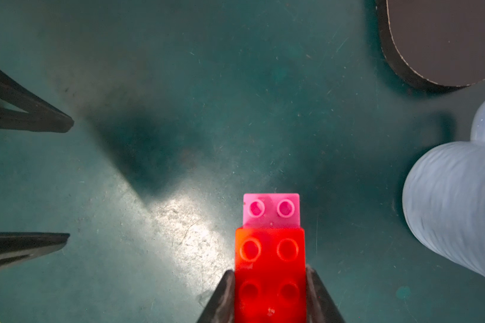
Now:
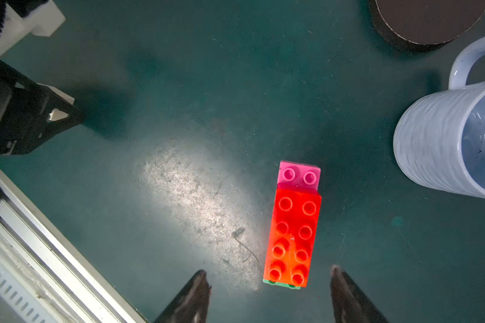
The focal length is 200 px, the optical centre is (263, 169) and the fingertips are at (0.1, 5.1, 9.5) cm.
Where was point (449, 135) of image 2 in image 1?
out of view
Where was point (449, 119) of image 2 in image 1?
out of view
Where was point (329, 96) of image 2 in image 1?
[327, 133]
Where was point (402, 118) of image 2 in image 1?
[415, 168]
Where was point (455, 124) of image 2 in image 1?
out of view
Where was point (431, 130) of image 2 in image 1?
[460, 196]
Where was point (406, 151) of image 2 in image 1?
[421, 212]
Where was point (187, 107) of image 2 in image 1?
[151, 133]
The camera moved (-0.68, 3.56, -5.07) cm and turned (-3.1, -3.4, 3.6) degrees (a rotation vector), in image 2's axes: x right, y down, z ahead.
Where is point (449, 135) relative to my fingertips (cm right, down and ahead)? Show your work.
In image 1: out of view, so can't triangulate
Depth by eye ≈ 16.3 cm
Right of the camera ≈ 15.2 cm
Down from the camera ≈ -2.5 cm
From the fingertips = (right, down, depth) - fingertips = (15.2, -2.5, 16.3) - (0.1, 5.1, 9.5) = (15.1, -7.6, 6.8) cm
Between the fingers? no
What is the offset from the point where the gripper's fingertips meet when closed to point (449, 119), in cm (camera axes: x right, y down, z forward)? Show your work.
In image 1: out of view, so can't triangulate
Depth by eye ≈ 16.7 cm
Right of the camera ≈ 15.5 cm
Down from the camera ≈ -3.9 cm
From the fingertips = (right, down, depth) - fingertips = (15.5, -3.9, 16.7) - (0.1, 5.1, 9.5) = (15.4, -9.0, 7.2) cm
Between the fingers? no
